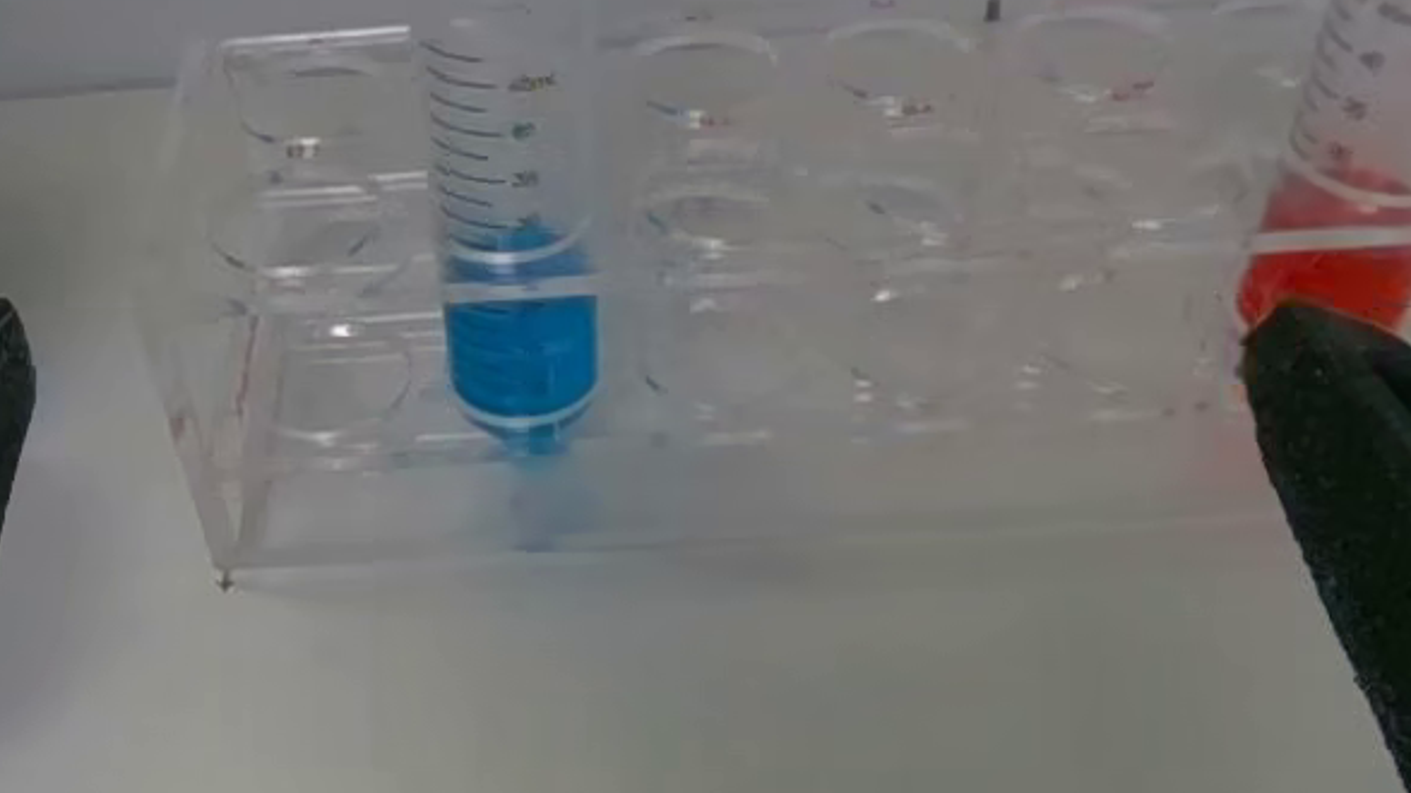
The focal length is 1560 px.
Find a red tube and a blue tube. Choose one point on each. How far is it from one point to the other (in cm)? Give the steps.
Red tube: pixel (1356, 164), depth ≈ 25.6 cm
Blue tube: pixel (513, 260), depth ≈ 26.2 cm
Difference in the image plane ≈ 14.1 cm
Depth difference = 26.2 - 25.6 = 0.6 cm
Distance = √(difference in the image plane² + depth difference²) = √(14.1² + 0.6²) = 14.1 cm
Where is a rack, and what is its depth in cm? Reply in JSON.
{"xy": [818, 335], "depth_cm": 32.5}
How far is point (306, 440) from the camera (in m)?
0.336
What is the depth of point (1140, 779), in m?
0.276
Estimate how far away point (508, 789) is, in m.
0.285
